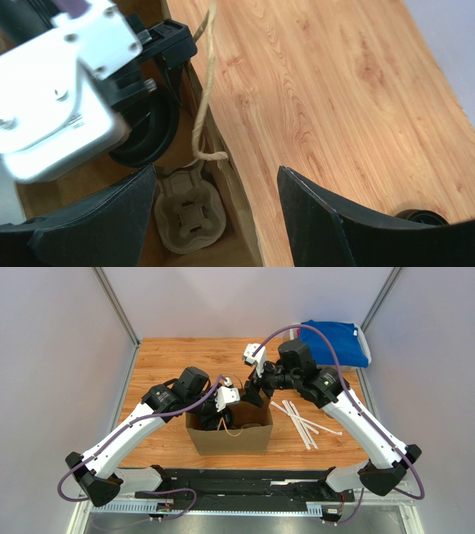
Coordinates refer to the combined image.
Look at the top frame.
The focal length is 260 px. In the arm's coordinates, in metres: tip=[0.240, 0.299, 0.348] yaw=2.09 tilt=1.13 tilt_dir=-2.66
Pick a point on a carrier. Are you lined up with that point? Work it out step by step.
Carrier: pixel (190, 212)
Spot straight below the gripper: (203, 195)
Error right in the image ≈ -0.023 m
Error up in the image ≈ -0.028 m
Image right, in the arm's axes = (cos(yaw), sin(yaw)) = (cos(2.09), sin(2.09)) = (-0.496, 0.868)
Image up, in the arm's axes = (-sin(yaw), cos(yaw)) = (-0.868, -0.496)
Move = error right × image right + error up × image up = -0.023 × (-0.496, 0.868) + (-0.028) × (-0.868, -0.496) = (0.036, -0.006) m
Target = tip + move = (0.240, 0.299) + (0.036, -0.006) = (0.276, 0.293) m
Length of the move = √(0.036² + (-0.006)²) = 0.036 m
Lined up (within 0.02 m)? 0.036 ≥ 0.02, so no
